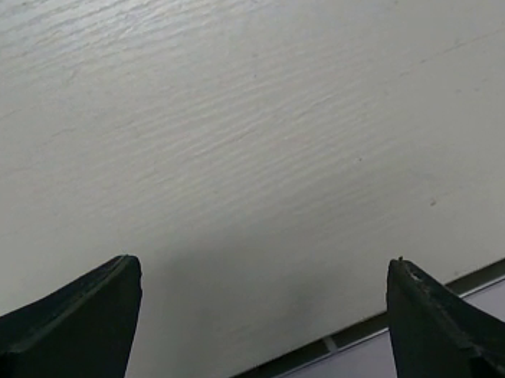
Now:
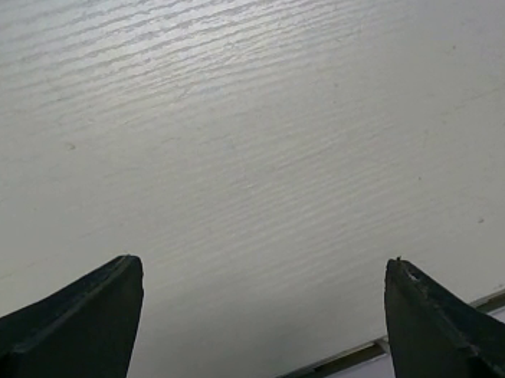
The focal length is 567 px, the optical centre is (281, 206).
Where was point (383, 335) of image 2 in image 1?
[325, 333]
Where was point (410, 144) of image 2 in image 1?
[348, 119]
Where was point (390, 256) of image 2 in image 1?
[329, 248]
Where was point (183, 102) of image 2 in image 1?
[74, 84]
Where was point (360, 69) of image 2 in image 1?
[284, 33]
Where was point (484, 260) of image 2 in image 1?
[436, 246]
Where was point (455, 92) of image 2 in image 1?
[399, 55]
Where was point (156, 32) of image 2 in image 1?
[32, 0]
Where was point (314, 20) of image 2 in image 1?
out of view
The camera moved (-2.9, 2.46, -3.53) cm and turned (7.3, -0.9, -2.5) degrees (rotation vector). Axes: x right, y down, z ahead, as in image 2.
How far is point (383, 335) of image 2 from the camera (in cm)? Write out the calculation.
Same point in image 1: (325, 333)
Lens distortion: small
Without the rotation = (325, 333) rotated by (-7.3, 0.9, 2.5) degrees = (328, 414)
Disparity in y = 414 - 335 = 79 px
Pixels from centre = 414 - 206 = 208 px
Depth = (focal length · move down - pixels from centre · move ahead) / disparity = (567 · 2.46 - 208 · (-3.53)) / 79 = (1394.82 - (-734.24)) / 79 = 2129.06 / 79 = 27.0 cm
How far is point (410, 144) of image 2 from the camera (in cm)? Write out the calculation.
Same point in image 1: (348, 119)
Lens distortion: small
Without the rotation = (348, 119) rotated by (-7.3, 0.9, 2.5) degrees = (358, 195)
Disparity in x = 358 - 410 = -52 px
Pixels from centre = 358 - 281 = 77 px
Depth = (focal length · move right - pixels from centre · move ahead) / disparity = (567 · (-2.9) - 77 · (-3.53)) / (-52) = (-1644.3 - (-271.81)) / (-52) = -1372.49 / (-52) = 26.4 cm
